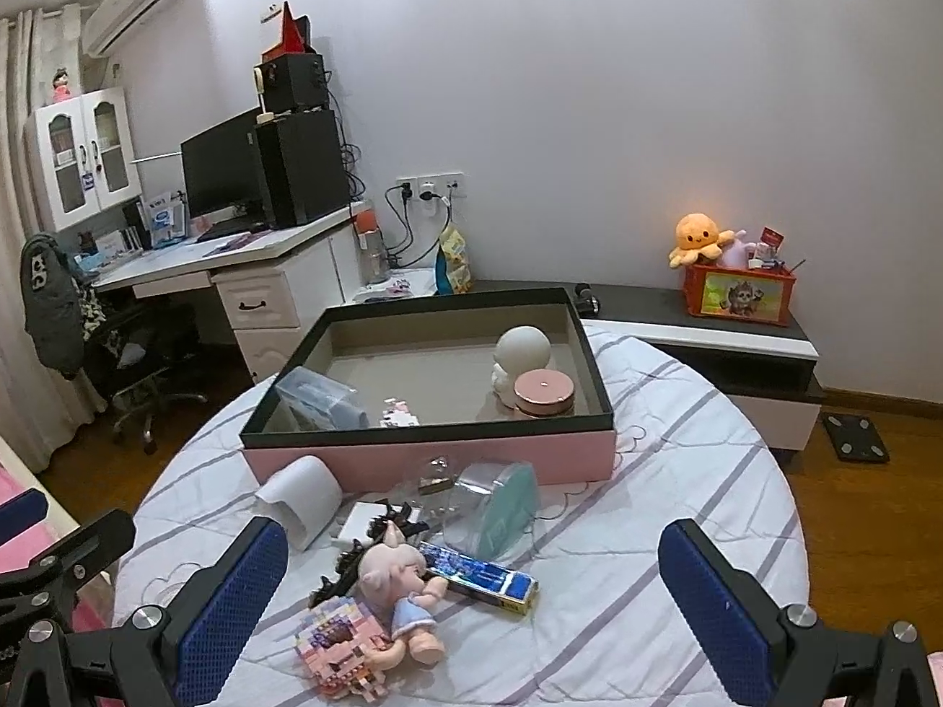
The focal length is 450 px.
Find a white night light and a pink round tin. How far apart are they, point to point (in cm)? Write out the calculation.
White night light: at (523, 350), depth ≈ 35.7 cm
Pink round tin: at (542, 394), depth ≈ 31.6 cm
Gap in the image plane ≈ 3.7 cm
Depth gap = 35.7 - 31.6 = 4.1 cm
Distance = sqrt(gap in the image plane^2 + depth gap^2) = sqrt(3.7^2 + 4.1^2) = 5.5 cm
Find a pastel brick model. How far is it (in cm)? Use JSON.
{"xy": [341, 646], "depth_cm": 20.0}
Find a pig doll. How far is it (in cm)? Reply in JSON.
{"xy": [400, 587], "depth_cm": 22.3}
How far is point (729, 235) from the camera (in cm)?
105.3
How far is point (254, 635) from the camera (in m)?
0.227
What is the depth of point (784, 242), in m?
1.120
